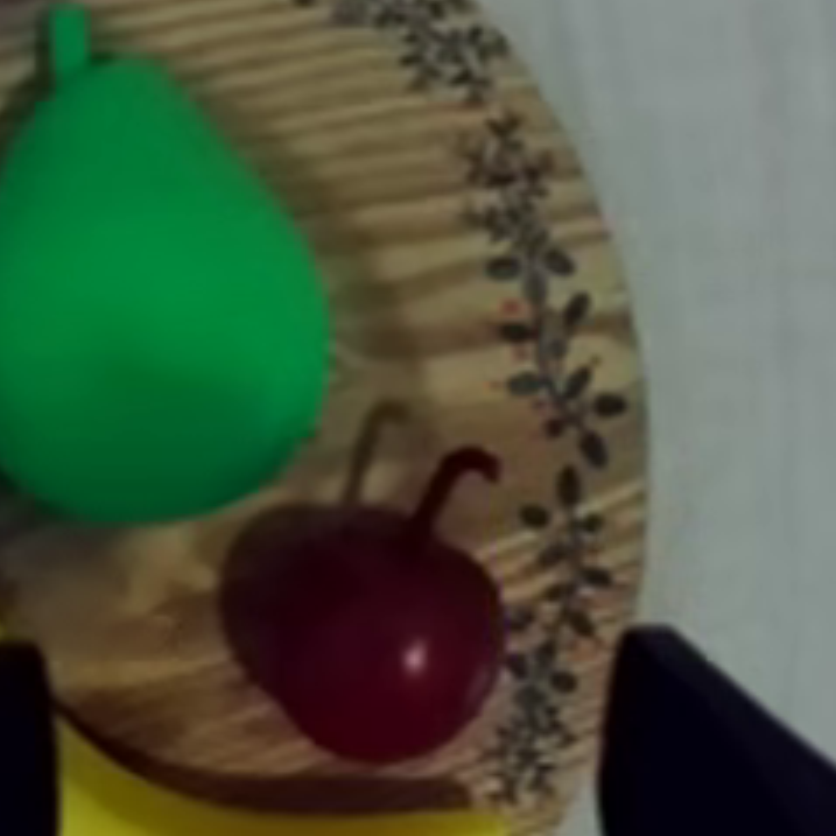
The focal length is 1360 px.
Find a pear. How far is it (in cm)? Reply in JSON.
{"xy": [138, 327], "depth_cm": 23.0}
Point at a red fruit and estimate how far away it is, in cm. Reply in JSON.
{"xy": [369, 624], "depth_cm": 27.1}
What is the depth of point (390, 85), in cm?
29.0
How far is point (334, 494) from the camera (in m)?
0.306
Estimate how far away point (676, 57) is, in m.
0.320
